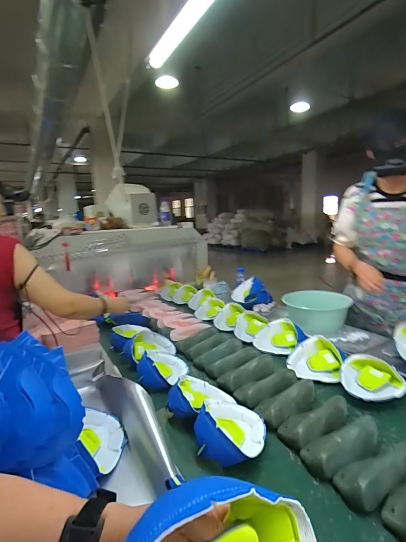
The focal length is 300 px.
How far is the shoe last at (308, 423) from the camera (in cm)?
79.1
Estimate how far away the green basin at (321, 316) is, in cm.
149.2
